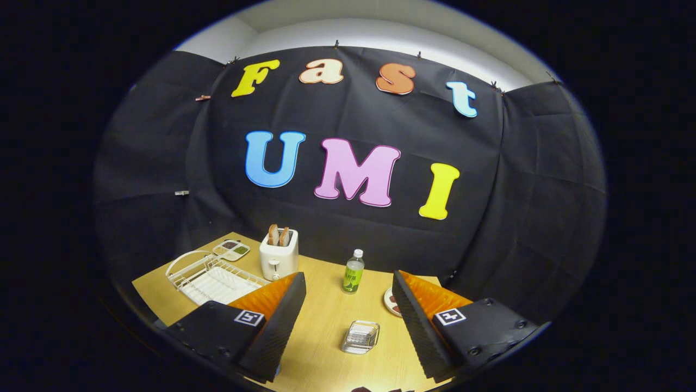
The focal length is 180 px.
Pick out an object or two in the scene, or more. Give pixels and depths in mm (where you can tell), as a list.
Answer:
- small wire basket (361, 336)
- plate (390, 302): 518 mm
- white wire dish rack (209, 278)
- green-labelled bottle (353, 273): 534 mm
- wooden table (320, 348)
- white toaster (278, 253): 520 mm

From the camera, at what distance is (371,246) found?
0.841m

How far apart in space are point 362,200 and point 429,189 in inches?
12.65

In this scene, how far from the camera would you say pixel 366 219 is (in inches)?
31.96

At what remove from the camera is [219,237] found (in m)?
0.861

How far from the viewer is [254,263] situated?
0.623m

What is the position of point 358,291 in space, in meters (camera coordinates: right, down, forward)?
(0.020, 0.373, 0.588)

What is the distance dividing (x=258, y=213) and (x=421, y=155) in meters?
0.855

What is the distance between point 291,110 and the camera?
2.296 ft

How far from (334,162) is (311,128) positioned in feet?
0.689

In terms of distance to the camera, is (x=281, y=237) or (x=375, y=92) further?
(x=375, y=92)

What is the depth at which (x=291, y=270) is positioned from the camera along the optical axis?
1.847ft

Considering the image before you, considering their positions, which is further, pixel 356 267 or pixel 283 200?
pixel 283 200

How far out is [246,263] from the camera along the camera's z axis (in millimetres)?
606

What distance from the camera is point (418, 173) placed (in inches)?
29.89

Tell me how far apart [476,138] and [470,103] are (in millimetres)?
243

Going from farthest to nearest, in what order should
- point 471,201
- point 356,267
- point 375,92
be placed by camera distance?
point 471,201 > point 375,92 > point 356,267

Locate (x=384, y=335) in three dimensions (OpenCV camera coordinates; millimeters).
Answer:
(93, 441, 373)
